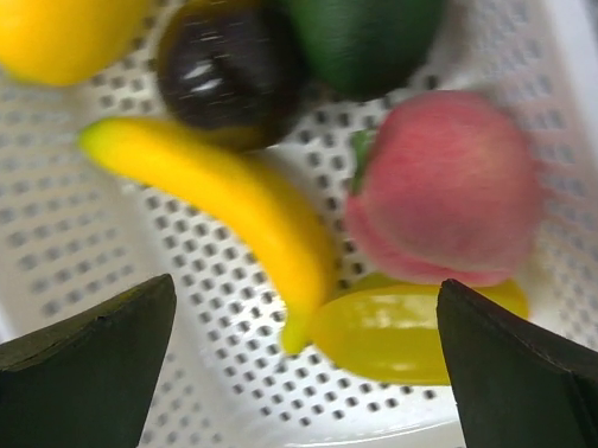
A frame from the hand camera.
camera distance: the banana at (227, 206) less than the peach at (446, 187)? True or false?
false
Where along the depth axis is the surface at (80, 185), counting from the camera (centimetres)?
24.9 centimetres
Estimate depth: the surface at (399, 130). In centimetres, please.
15.7 centimetres
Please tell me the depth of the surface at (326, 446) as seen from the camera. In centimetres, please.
26.4 centimetres
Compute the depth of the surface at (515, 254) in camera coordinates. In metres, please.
0.163 metres
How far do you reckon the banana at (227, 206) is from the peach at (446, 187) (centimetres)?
10.1 centimetres
